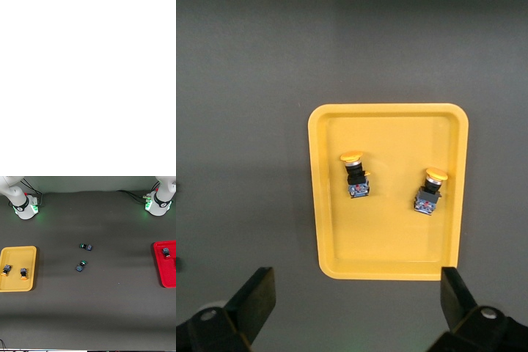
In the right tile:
What distance separates the yellow tray seen at (383,234) from the camera? Maybe 55.4 cm.
Guess how far the spot at pixel (276,335) is from the lens. Roughly 65.8 cm from the viewpoint.
What's the camera's distance to the spot at pixel (475,123)? Roughly 47.6 cm.
which is deeper the spot at pixel (496,88) or the spot at pixel (219,209) The spot at pixel (219,209) is the farther one.
Can you estimate how far the spot at pixel (202,276) is from the yellow tray seen at (383,234)? About 40.8 cm apart.
How far do you reckon the spot at pixel (475,123) is from the spot at pixel (219,209)? Straight line: 51.3 cm.
distance from the spot at pixel (496,88) to the spot at pixel (432,331)? Best guess: 51.6 cm.
